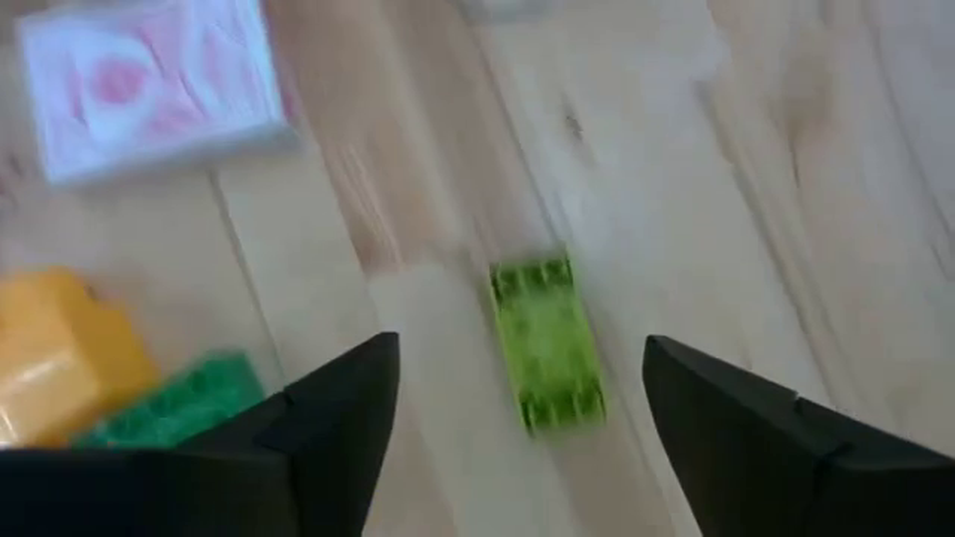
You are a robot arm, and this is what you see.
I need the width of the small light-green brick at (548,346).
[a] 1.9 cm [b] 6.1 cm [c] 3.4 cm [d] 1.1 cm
c
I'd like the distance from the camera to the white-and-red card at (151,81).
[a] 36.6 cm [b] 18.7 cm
b
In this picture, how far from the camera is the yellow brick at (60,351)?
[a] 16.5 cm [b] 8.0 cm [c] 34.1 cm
a
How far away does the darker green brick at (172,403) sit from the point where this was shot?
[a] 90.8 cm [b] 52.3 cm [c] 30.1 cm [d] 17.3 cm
d
